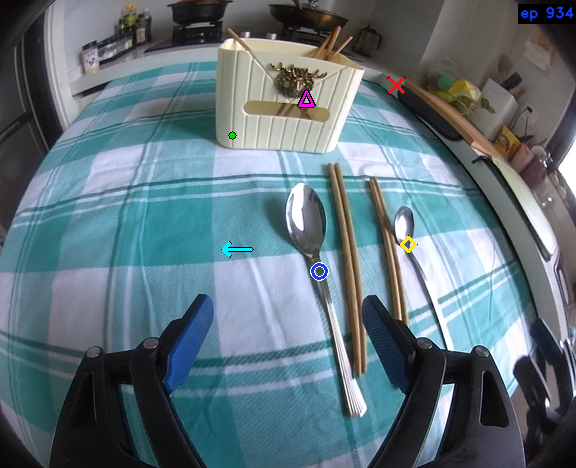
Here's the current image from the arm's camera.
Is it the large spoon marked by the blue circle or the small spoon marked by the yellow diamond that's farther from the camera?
The small spoon.

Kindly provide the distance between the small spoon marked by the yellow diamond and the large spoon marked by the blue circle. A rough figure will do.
4 inches.

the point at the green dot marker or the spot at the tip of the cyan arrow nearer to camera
The spot at the tip of the cyan arrow.

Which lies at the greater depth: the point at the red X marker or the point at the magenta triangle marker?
The point at the red X marker.

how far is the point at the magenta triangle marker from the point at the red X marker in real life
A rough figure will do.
22 inches.

